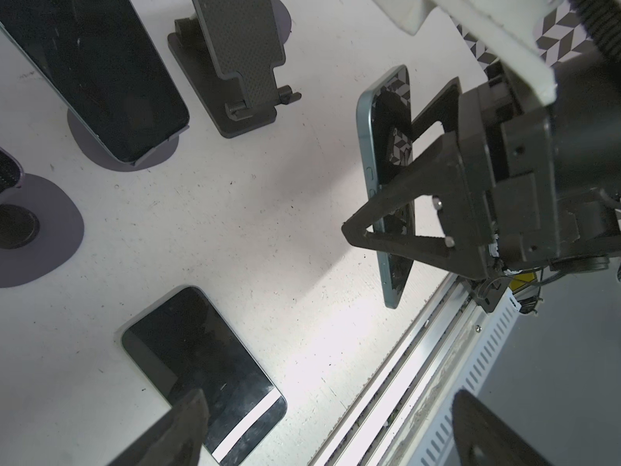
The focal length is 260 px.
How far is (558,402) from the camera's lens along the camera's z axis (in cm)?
36.5

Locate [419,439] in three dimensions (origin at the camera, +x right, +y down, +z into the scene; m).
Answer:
(0.125, 0.223, 0.279)

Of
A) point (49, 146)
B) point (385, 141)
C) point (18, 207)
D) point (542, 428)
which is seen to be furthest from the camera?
point (542, 428)

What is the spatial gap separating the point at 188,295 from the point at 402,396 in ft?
0.842

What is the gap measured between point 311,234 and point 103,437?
0.801 feet

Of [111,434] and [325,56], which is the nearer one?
[111,434]

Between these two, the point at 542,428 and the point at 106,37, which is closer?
the point at 106,37

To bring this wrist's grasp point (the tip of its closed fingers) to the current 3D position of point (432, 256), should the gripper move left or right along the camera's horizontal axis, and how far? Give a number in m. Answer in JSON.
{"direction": "right", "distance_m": 0.062}

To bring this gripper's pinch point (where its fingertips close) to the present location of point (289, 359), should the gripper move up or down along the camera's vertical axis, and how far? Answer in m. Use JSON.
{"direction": "down", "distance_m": 0.064}

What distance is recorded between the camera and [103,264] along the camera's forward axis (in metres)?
0.232

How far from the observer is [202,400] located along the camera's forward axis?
0.086 m

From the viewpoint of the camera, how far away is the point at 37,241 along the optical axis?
22.1 centimetres

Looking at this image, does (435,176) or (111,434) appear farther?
(111,434)

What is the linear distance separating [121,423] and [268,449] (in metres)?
0.125

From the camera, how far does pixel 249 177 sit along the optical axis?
11.69 inches

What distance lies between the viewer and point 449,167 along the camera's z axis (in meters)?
0.106

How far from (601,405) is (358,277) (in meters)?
0.499

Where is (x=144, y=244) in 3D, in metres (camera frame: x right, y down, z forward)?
(-0.151, 0.011, 0.246)

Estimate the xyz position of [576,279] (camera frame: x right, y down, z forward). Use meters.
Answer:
(0.490, 0.077, 0.452)

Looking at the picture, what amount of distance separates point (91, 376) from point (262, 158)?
244mm

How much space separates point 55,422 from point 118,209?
0.161 meters

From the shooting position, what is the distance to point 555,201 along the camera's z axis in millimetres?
101

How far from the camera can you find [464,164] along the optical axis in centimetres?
10.5

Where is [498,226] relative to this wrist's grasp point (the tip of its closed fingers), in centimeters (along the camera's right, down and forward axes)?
(8.2, -6.1, 2.6)

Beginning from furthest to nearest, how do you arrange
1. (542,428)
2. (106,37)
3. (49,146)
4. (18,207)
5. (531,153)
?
(542,428) > (49,146) > (18,207) > (106,37) > (531,153)

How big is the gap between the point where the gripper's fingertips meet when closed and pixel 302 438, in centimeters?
20.2

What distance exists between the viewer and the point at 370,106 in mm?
131
